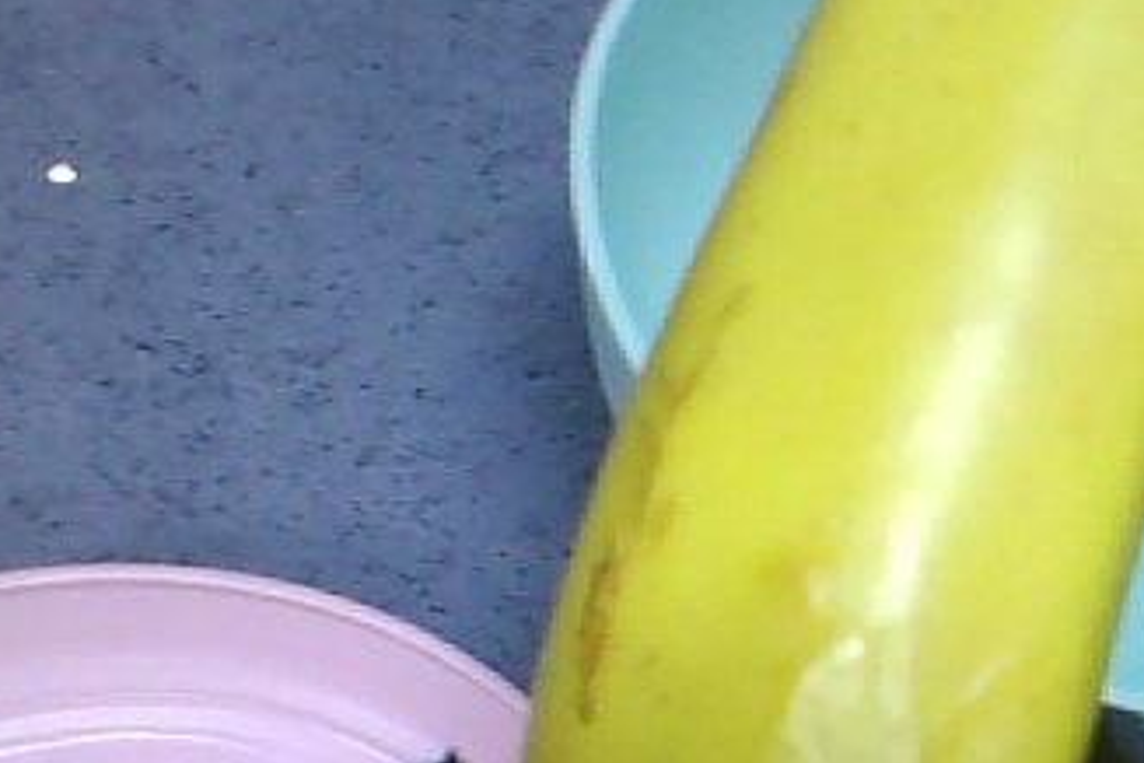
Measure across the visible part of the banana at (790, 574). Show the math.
Physical size ≈ 3.6 cm
Edge pixels: (582, 531), (1109, 642)
Size in the image = sqrt((1109 - 582)^2 + (642 - 531)^2) = 539 px
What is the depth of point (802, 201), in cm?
11.5
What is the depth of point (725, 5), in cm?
32.7
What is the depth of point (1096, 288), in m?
0.113
